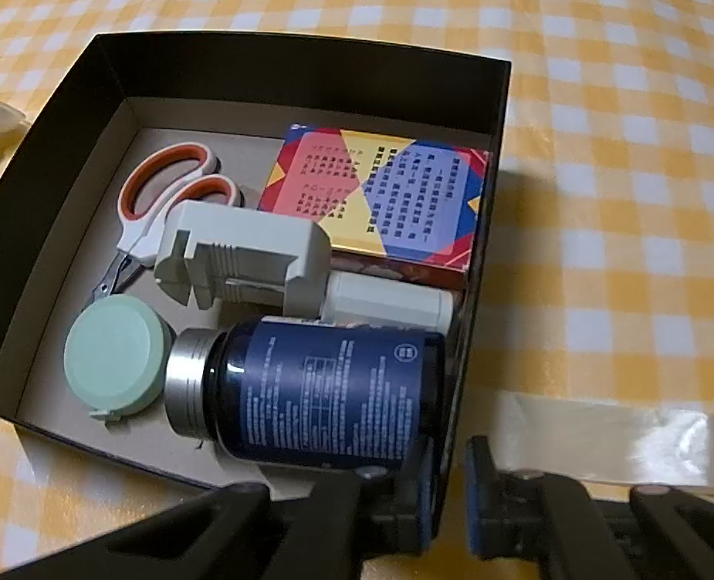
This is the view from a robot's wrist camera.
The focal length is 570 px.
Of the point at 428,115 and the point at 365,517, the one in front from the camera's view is the point at 365,517.
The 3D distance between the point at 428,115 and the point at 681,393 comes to 16cm.
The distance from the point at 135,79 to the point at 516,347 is 22cm.
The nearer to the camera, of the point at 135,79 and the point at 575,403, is the point at 575,403.
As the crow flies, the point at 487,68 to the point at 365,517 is 18cm.
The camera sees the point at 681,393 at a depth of 21cm.
